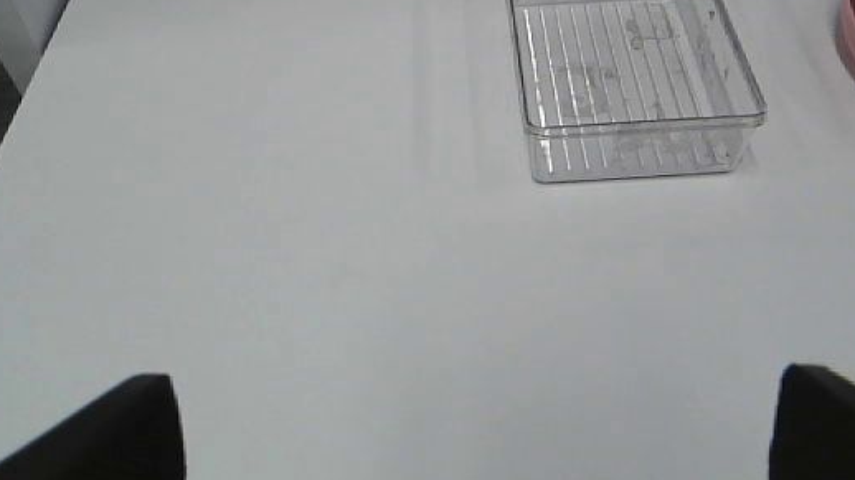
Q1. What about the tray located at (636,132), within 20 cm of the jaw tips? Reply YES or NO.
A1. NO

